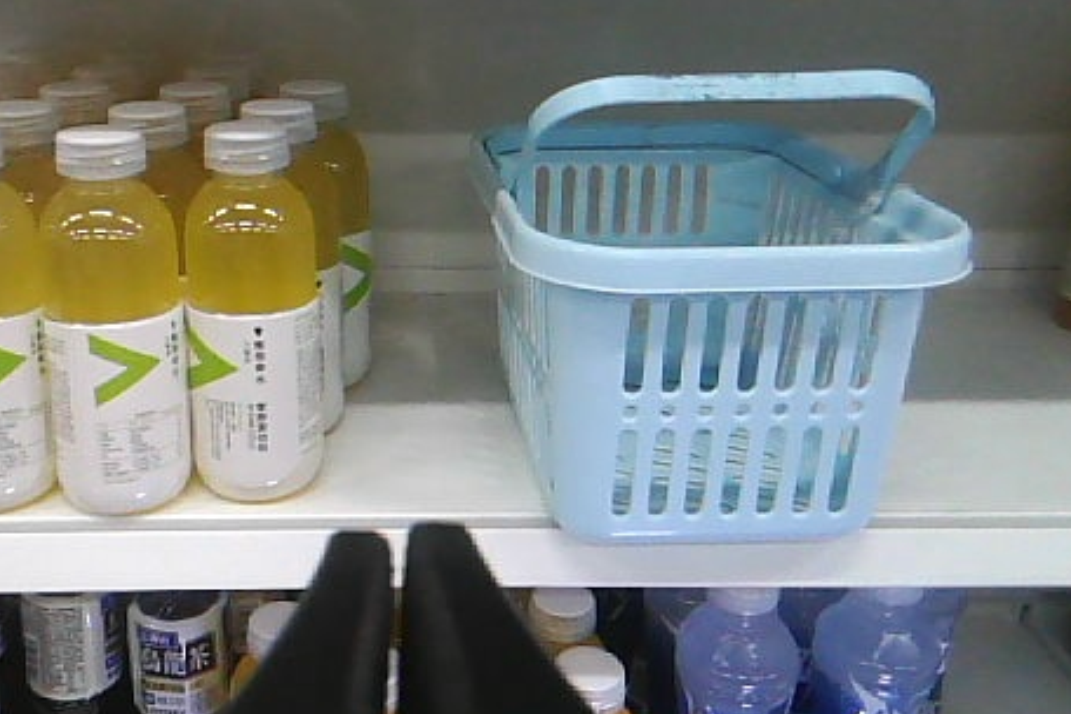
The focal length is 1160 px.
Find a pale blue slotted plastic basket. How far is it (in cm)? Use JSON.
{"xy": [717, 280], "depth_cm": 46.9}
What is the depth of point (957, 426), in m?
0.674
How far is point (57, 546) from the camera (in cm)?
56.1
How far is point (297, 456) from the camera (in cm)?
57.8
